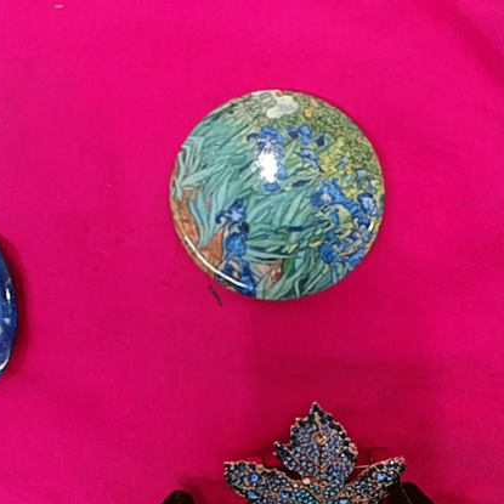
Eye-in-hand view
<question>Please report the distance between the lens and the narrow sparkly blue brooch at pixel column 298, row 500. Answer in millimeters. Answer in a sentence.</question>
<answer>From where the picture was taken, the narrow sparkly blue brooch at pixel column 298, row 500 is about 93 mm away.</answer>
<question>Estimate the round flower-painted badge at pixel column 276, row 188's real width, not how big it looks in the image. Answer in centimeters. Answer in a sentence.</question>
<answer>The true width of the round flower-painted badge at pixel column 276, row 188 is 4.6 cm.</answer>
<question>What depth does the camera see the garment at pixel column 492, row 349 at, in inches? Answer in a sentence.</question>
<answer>The garment at pixel column 492, row 349 appears at a camera distance of 3.6 in.</answer>
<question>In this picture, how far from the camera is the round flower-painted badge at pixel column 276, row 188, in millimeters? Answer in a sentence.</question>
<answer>The round flower-painted badge at pixel column 276, row 188 has a depth from the camera of 86 mm.</answer>
